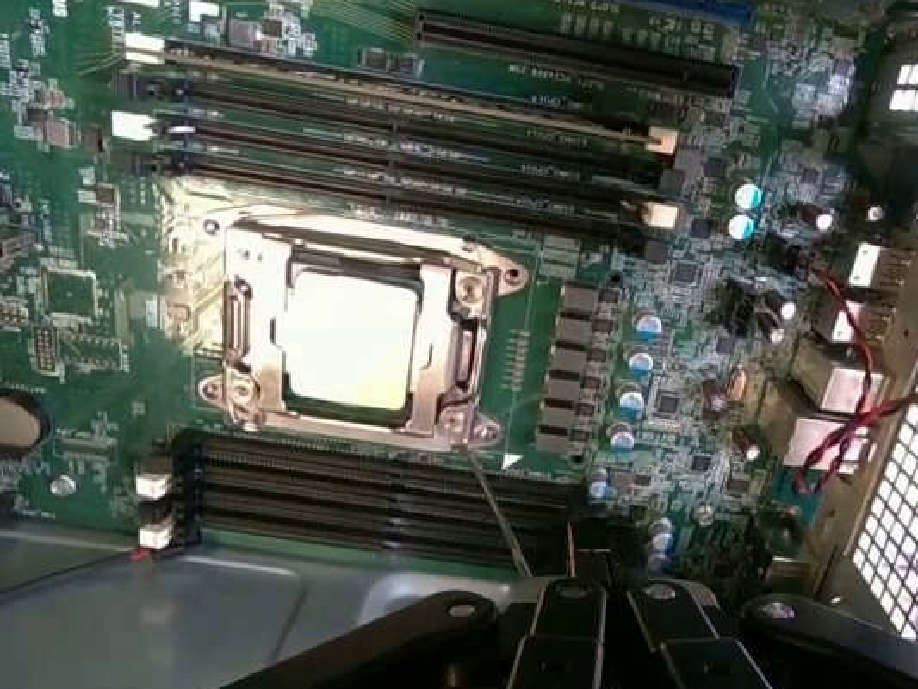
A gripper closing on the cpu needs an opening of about 4cm.
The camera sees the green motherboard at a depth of 22cm.
